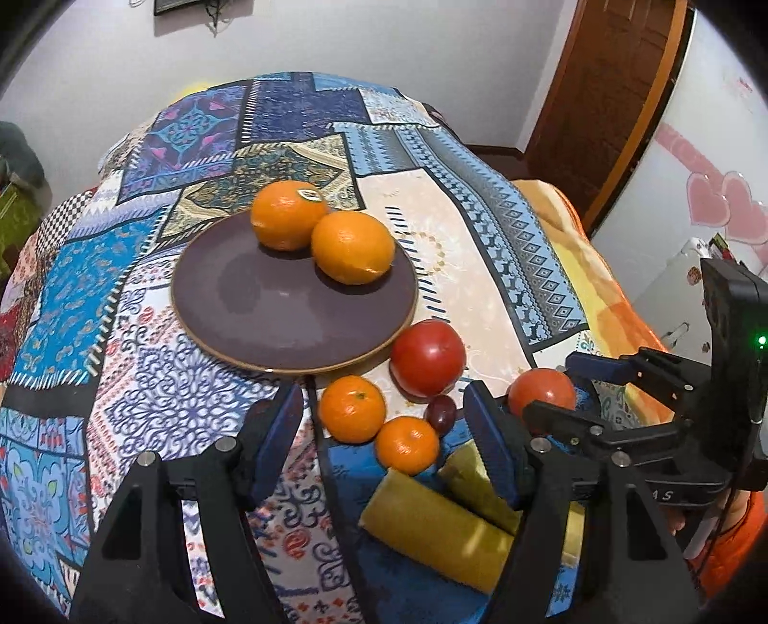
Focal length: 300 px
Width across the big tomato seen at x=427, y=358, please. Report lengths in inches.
~1.9 inches
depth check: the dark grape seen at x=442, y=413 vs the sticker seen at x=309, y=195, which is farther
the sticker
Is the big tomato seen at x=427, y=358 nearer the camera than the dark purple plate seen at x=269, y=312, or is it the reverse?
the big tomato
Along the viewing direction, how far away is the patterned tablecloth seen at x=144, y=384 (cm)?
~14.5 centimeters
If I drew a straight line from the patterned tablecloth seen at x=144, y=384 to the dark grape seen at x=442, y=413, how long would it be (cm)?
~19.7 centimeters
